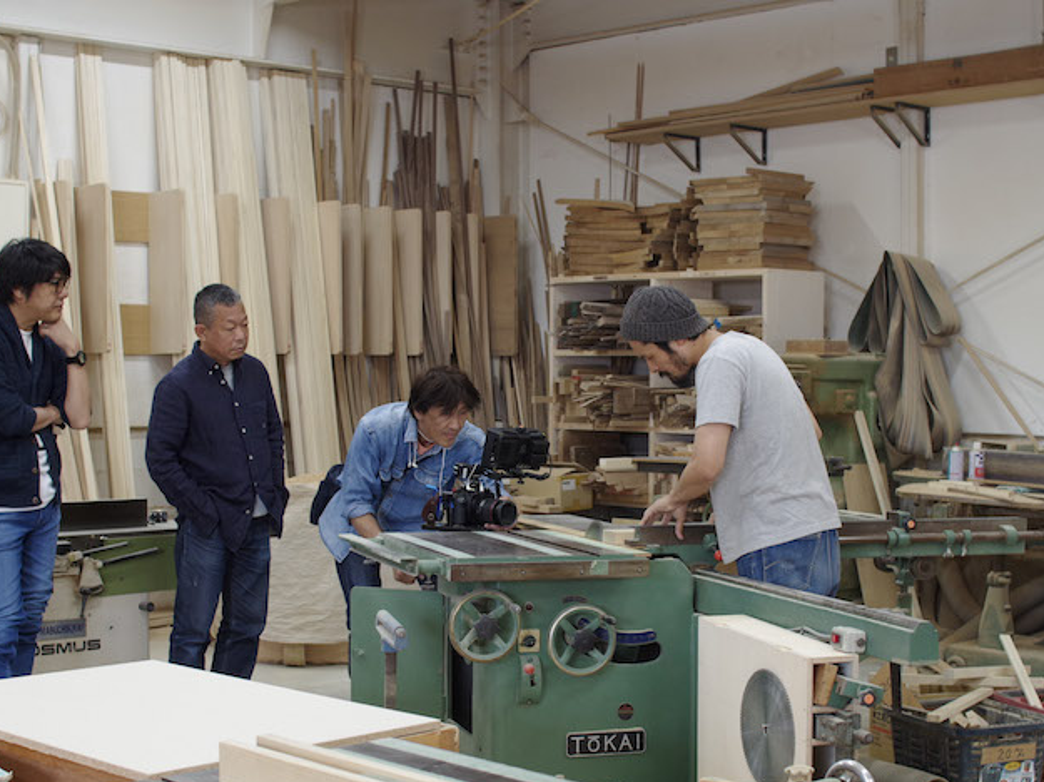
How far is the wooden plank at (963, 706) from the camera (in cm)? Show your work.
Edge pixels: (928, 721), (993, 690)
True size ≈ 23.3 cm
Size in pixels = √((993 − 928)² + (721 − 690)²) = 72 px
Focal length ≈ 1670 px
Depth = focal length × true size ÷ size in pixels = 1670 × 23.3 ÷ 72 = 540.4 cm
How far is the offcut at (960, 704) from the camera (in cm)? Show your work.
Edge pixels: (929, 721), (993, 690)
True size ≈ 23.2 cm
Size in pixels = √((993 − 929)² + (721 − 690)²) = 71 px
Depth = focal length × true size ÷ size in pixels = 1670 × 23.2 ÷ 71 = 545.7 cm
